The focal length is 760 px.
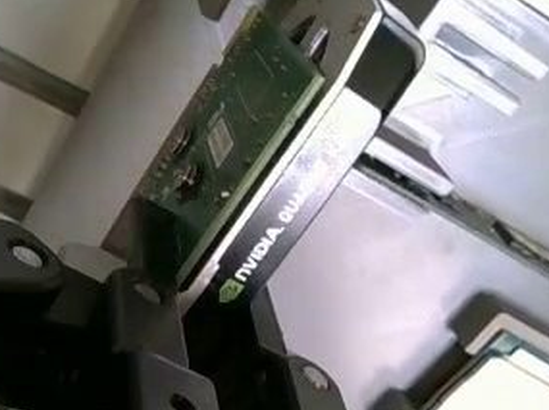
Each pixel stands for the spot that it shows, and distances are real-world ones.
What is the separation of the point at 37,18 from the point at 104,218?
0.06m

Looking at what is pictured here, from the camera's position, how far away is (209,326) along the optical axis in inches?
5.20

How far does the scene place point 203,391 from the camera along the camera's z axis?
0.10 meters

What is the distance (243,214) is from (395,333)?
151mm

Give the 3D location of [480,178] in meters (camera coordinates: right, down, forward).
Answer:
(0.061, -0.007, 0.243)

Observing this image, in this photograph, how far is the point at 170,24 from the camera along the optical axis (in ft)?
0.69

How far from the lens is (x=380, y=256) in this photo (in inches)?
9.84

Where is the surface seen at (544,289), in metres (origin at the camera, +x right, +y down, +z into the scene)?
(0.088, 0.029, 0.264)

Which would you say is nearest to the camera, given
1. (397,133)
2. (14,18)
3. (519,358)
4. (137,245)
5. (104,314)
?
(104,314)

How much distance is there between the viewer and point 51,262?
0.11 meters

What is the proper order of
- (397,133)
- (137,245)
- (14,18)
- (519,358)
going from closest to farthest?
(137,245) → (14,18) → (397,133) → (519,358)

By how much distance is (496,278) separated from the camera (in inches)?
10.23

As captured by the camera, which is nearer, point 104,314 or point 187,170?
point 104,314

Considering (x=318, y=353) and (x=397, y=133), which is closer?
(x=397, y=133)

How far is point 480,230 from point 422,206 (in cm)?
2.7

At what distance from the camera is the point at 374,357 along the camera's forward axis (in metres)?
0.27

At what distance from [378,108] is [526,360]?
16.4cm

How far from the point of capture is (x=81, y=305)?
0.11m

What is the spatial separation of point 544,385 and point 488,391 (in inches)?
0.72

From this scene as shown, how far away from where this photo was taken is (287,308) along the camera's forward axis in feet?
0.83

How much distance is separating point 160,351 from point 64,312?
0.61 inches

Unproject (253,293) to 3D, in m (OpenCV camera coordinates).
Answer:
(-0.004, 0.016, 0.134)

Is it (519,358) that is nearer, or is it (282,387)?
(282,387)
